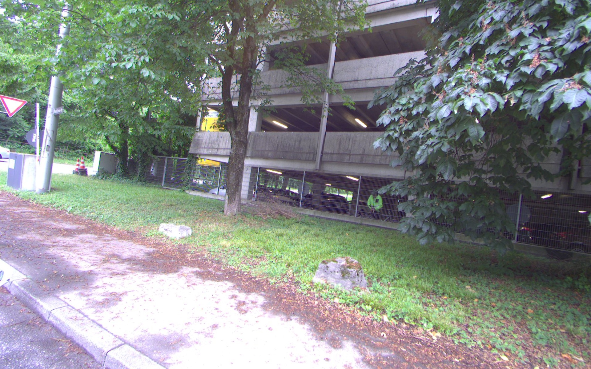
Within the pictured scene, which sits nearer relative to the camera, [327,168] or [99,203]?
[99,203]

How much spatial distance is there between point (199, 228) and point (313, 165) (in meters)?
6.64

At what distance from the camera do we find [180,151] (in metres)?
24.2

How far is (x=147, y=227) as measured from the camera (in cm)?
704

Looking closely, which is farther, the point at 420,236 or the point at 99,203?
the point at 99,203

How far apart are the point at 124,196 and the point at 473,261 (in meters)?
11.4

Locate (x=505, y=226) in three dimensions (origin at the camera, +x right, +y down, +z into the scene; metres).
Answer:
(2.84, 0.44, 4.14)

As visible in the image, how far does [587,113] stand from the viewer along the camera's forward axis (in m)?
2.10

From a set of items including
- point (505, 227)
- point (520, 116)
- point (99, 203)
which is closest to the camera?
point (520, 116)

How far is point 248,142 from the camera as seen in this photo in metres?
9.03

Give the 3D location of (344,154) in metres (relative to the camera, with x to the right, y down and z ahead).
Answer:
(1.87, -1.44, 11.97)

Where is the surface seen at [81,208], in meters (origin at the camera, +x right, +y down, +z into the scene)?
(-5.91, 0.41, 8.34)

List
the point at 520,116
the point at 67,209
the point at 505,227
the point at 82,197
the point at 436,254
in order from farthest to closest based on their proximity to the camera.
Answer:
1. the point at 82,197
2. the point at 67,209
3. the point at 436,254
4. the point at 505,227
5. the point at 520,116

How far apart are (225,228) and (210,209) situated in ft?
9.79

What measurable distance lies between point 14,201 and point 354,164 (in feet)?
35.6

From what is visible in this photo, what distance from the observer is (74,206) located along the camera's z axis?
8.47 m

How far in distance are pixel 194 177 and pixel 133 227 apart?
10.4 meters

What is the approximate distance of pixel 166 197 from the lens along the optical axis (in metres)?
12.6

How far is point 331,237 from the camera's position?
7.14m

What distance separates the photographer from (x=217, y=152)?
15716 mm

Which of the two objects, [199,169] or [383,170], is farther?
[199,169]

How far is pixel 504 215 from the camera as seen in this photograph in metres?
4.28

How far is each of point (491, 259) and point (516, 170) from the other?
11.1ft
